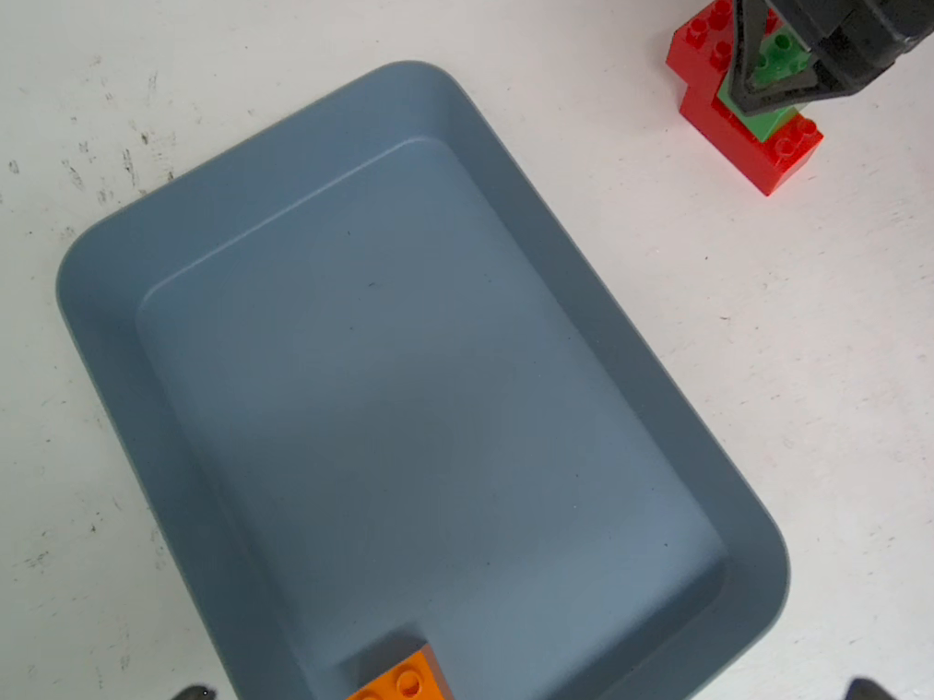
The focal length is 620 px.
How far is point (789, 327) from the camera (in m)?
0.293
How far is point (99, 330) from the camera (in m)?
0.259
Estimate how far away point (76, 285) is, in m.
0.252
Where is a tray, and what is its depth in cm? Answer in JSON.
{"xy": [422, 453], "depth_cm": 27.1}
